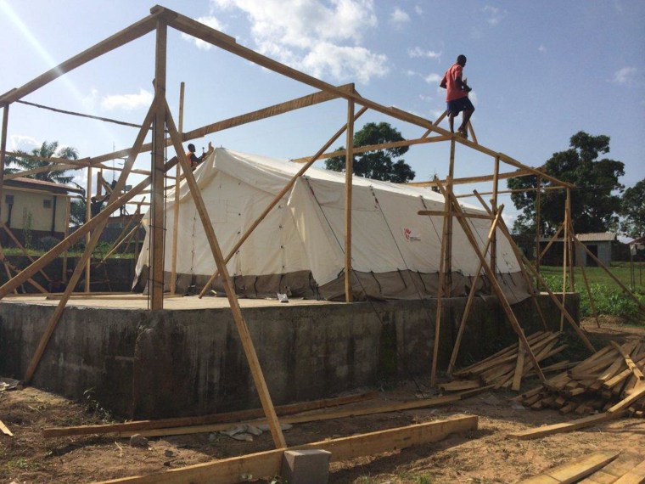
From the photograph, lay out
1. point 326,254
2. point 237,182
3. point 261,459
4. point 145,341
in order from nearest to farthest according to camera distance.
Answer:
1. point 261,459
2. point 145,341
3. point 326,254
4. point 237,182

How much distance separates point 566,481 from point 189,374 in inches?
157

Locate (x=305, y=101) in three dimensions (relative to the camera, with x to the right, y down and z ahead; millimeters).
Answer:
(-266, -2149, 8055)

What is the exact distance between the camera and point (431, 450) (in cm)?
557

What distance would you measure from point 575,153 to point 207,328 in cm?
3854

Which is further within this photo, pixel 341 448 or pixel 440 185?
pixel 440 185

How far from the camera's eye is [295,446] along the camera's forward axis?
5.14 metres

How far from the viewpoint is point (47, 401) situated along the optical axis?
20.9 ft

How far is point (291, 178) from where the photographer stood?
982cm

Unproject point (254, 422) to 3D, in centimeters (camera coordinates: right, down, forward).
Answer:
(-81, 213, 621)

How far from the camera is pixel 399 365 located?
894 centimetres

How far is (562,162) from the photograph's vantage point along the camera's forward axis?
127ft

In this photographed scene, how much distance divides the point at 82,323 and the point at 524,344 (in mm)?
7057

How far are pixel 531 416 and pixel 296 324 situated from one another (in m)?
3.52

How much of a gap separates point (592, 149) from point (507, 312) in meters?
34.4

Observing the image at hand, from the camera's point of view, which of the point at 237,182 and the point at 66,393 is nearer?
the point at 66,393

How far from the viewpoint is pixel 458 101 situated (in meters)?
10.4

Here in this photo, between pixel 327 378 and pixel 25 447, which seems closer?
pixel 25 447

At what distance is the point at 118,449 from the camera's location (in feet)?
16.8

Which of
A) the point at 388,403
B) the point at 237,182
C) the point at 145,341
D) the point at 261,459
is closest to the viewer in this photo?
the point at 261,459

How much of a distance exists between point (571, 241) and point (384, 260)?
22.6 ft

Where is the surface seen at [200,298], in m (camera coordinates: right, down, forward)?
(-2.20, 1.02, 9.49)

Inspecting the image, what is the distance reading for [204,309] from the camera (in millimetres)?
6273
